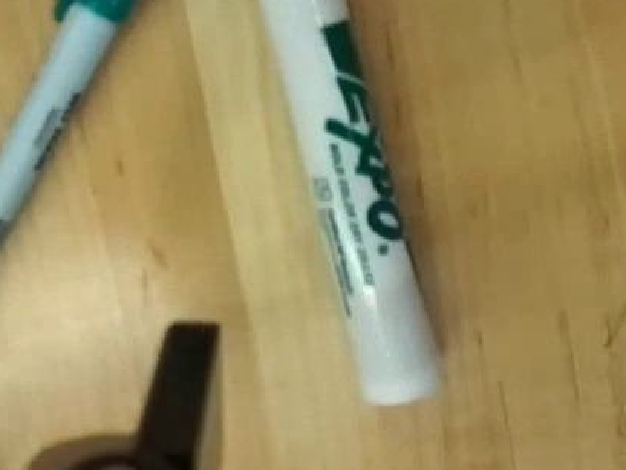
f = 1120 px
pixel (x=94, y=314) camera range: 253mm
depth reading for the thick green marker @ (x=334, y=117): 230mm
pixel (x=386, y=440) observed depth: 262mm
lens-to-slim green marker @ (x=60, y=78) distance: 233mm
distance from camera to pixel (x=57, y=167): 246mm
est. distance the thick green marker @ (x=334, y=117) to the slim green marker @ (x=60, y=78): 57mm
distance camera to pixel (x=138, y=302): 253mm
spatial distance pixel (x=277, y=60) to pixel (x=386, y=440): 92mm
